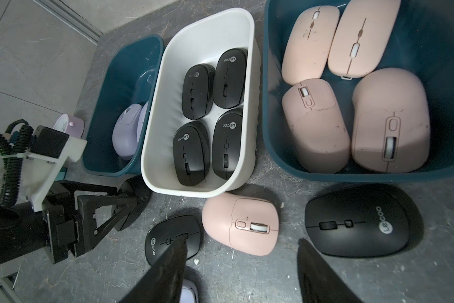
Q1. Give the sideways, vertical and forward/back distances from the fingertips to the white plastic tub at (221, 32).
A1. 0.036 m left; 0.111 m up; 0.258 m forward

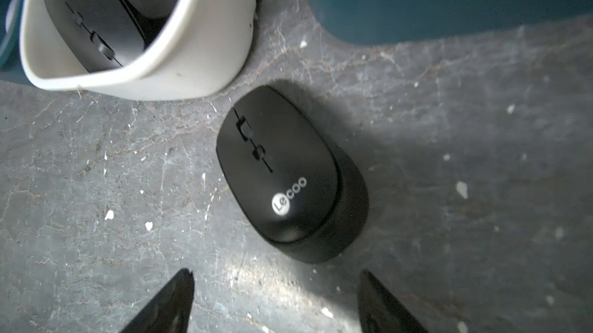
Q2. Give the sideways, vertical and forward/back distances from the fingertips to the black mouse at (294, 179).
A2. 0.007 m right; 0.032 m up; 0.024 m forward

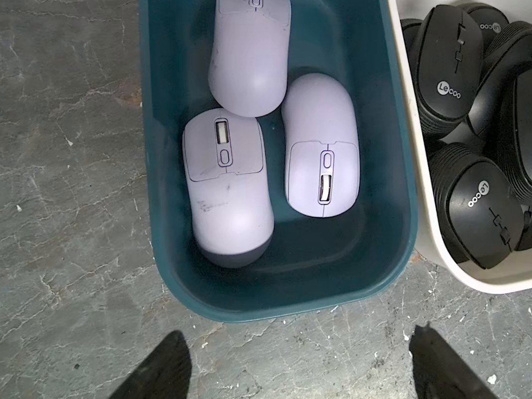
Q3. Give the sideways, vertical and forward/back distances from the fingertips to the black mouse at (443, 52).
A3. 0.105 m right; 0.046 m up; 0.195 m forward

